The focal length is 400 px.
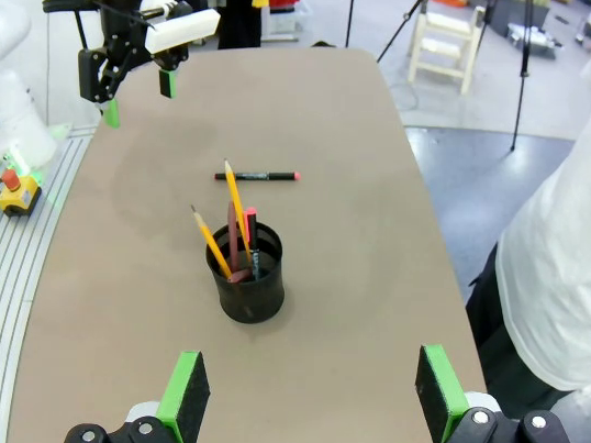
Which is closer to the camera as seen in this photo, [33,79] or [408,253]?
[408,253]

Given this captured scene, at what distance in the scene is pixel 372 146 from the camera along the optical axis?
2.255 feet

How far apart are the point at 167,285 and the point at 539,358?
587 millimetres

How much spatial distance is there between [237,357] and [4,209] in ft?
2.239

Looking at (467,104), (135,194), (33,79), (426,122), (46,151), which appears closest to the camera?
(135,194)

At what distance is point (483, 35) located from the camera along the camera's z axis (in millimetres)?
3374

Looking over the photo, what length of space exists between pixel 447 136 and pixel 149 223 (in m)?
2.089

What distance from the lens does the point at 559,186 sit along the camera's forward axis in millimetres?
483

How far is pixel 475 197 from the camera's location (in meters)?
1.931

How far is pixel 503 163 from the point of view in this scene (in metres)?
2.124

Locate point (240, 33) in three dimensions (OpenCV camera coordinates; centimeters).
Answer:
(-27.9, -94.3, 183.4)

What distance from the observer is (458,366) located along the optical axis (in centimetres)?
43.5

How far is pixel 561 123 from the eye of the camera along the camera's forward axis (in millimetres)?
2469

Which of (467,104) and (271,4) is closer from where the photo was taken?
(271,4)

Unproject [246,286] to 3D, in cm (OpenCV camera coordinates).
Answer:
(-5.1, 6.7, 41.1)

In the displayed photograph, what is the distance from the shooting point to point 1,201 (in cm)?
71.3

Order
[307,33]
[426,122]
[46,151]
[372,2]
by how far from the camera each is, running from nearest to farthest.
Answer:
1. [46,151]
2. [426,122]
3. [307,33]
4. [372,2]

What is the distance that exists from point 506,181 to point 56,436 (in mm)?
2270

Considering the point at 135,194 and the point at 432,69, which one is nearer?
the point at 135,194

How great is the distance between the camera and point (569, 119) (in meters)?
2.518

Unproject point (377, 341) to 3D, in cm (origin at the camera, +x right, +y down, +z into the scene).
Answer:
(9.9, 14.4, 45.9)

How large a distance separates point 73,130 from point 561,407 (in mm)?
1944

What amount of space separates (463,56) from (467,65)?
155 millimetres
